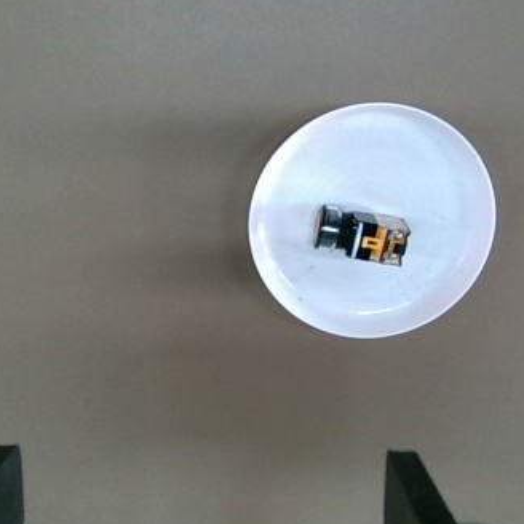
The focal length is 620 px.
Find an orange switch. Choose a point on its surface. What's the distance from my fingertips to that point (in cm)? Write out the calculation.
Where the fingertips would meet: at (209, 465), depth ≈ 16.4 cm
Orange switch: at (360, 235), depth ≈ 44.9 cm
Ahead = object depth - fingertip depth = 44.9 - 16.4 = 28.5 cm
Right of the fingertips ≈ 9.1 cm
Down from the fingertips ≈ -6.3 cm
Straight-line distance = √(ahead² + right² + down²) = √(28.5² + 9.1² + (-6.3)²) = 30.6 cm
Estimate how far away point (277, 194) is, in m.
0.476
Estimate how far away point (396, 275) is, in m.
0.495
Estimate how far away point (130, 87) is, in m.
0.457
